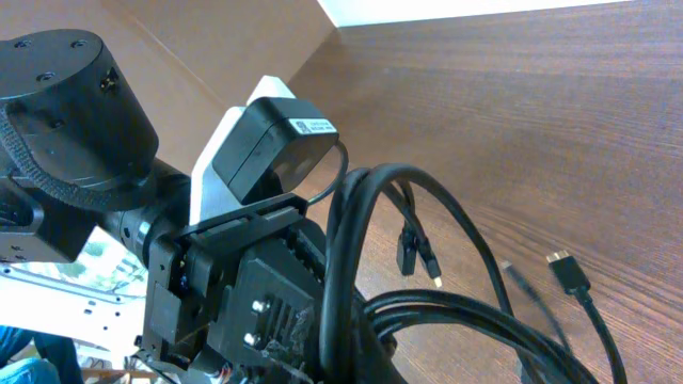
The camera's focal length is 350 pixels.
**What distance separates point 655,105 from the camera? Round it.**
Approximately 40 cm

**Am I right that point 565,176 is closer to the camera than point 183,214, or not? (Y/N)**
N

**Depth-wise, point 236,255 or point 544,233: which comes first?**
Point 236,255

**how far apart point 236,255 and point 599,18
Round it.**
Approximately 63 cm

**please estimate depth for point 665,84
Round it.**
Approximately 40 cm

